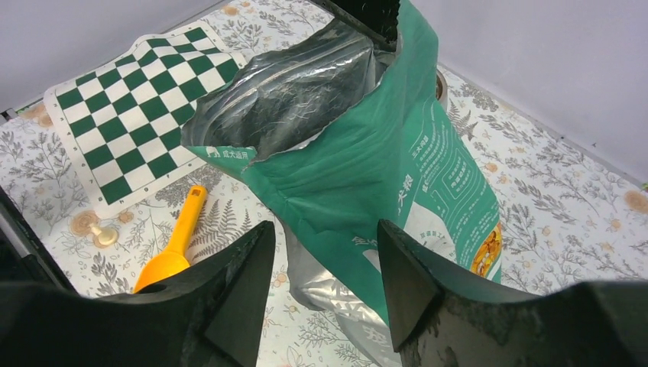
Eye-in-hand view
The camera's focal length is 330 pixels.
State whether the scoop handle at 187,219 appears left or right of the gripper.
Left.
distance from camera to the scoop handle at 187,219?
Approximately 17.7 inches.
